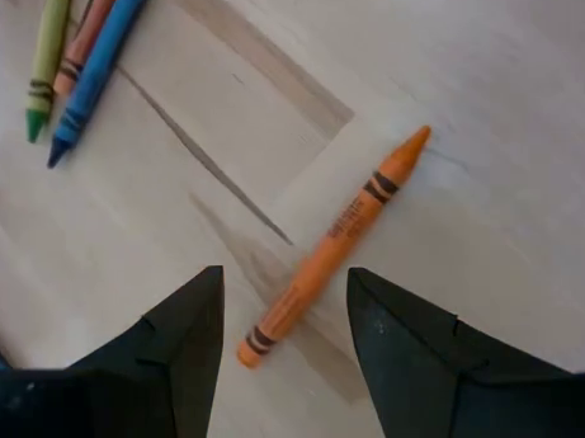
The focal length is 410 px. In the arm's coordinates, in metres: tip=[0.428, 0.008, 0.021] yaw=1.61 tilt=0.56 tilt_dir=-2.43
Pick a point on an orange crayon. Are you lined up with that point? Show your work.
Orange crayon: pixel (335, 246)
Spot straight below the gripper: (306, 279)
Offset right in the picture ≈ 0.009 m
Offset up in the picture ≈ 0.011 m
Picture right, in the arm's axes = (cos(yaw), sin(yaw)) = (cos(1.61), sin(1.61)) = (-0.039, 0.999)
Picture up, in the arm's axes = (-sin(yaw), cos(yaw)) = (-0.999, -0.039)
Move = offset right × picture right + offset up × picture up = 0.009 × (-0.039, 0.999) + 0.011 × (-0.999, -0.039) = (-0.011, 0.009) m
New position = tip + move = (0.428, 0.008) + (-0.011, 0.009) = (0.417, 0.017) m
Distance to move = √((-0.011)² + 0.009²) = 0.014 m
Lined up (within 0.02 m)? 0.014 < 0.02, so yes
